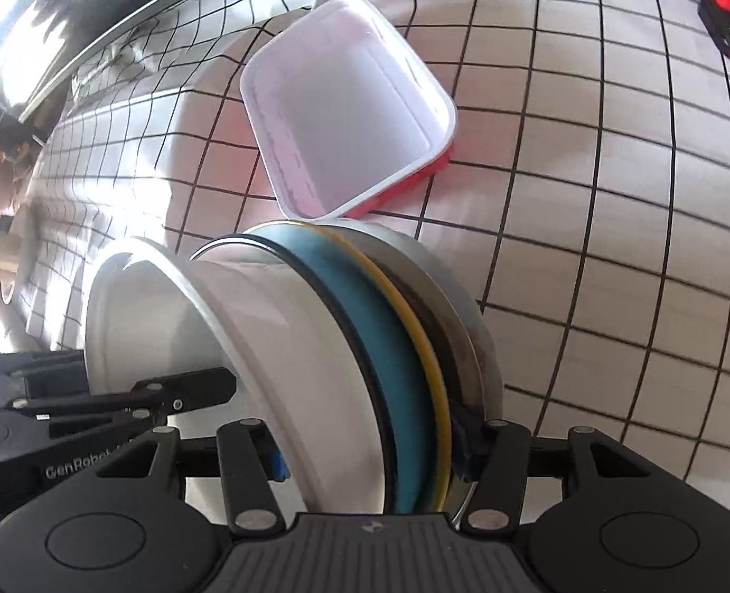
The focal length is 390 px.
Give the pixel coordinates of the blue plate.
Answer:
[394, 356]

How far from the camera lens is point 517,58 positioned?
0.695 feet

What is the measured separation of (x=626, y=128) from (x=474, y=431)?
0.664ft

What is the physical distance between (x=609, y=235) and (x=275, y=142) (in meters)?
0.222

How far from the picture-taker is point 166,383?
15.1 cm

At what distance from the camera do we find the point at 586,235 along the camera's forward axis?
0.612 feet

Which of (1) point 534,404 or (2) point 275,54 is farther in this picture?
(2) point 275,54

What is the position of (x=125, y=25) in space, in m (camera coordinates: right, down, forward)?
(-0.262, -0.299, 0.294)

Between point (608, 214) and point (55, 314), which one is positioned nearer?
point (608, 214)

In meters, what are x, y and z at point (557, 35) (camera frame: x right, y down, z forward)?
(0.129, -0.179, 0.200)

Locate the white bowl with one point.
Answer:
(281, 356)

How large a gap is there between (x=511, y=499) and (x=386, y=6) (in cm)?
33.1

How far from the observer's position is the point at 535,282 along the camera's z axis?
19.7 cm

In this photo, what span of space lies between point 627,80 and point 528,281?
0.497 feet

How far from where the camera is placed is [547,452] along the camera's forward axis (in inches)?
3.08

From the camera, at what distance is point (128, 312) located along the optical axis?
141 mm

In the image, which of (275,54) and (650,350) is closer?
(650,350)

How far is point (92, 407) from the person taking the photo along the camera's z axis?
0.404ft

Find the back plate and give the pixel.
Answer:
[468,335]

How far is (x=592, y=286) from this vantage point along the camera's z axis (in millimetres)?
183
